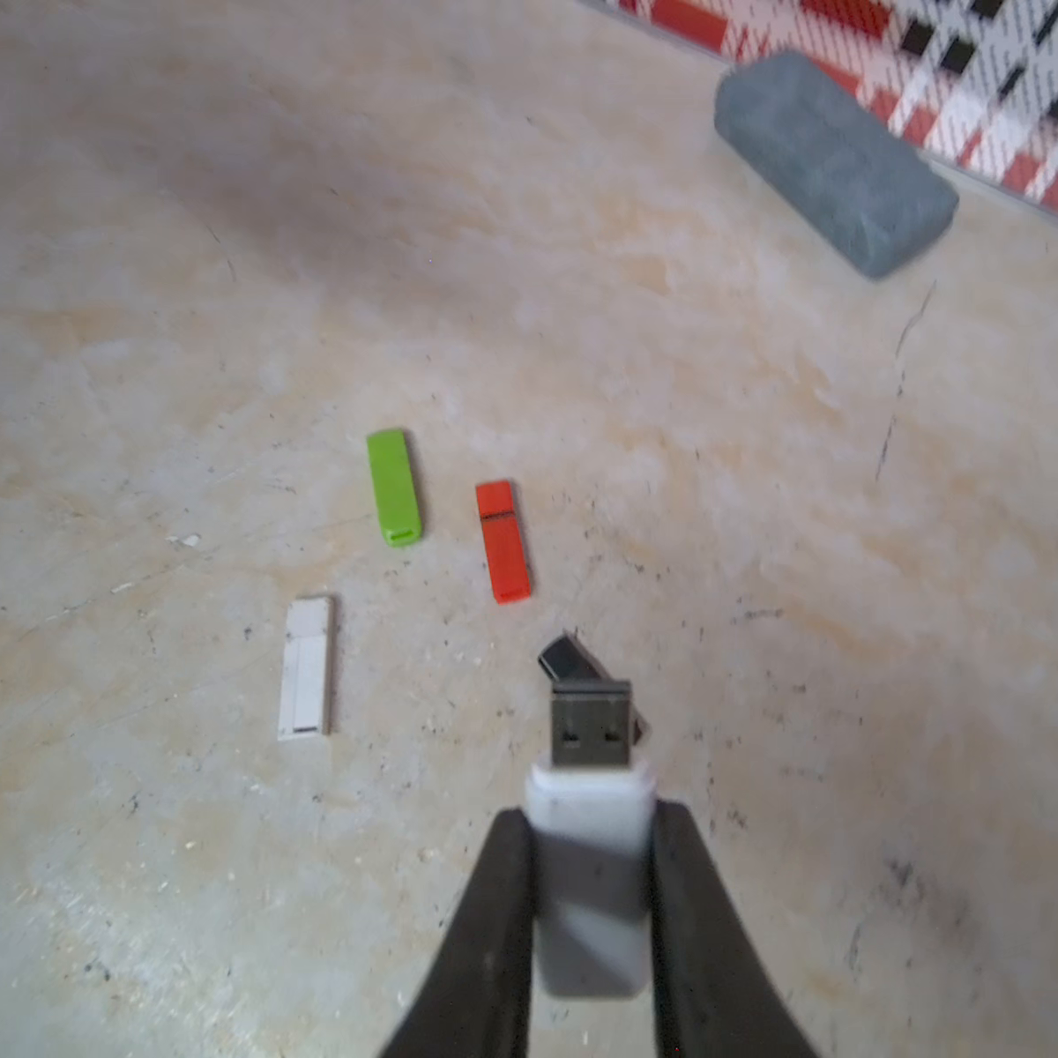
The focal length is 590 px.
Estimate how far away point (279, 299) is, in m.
0.337
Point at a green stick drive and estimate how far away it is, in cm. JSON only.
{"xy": [395, 487], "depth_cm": 28.8}
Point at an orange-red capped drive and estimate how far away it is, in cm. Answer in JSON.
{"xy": [500, 541], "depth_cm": 28.1}
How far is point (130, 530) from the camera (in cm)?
27.9
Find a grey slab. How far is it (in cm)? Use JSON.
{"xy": [833, 160], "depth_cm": 36.1}
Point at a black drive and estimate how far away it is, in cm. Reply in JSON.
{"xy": [562, 653], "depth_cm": 26.3}
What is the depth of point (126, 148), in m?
0.373
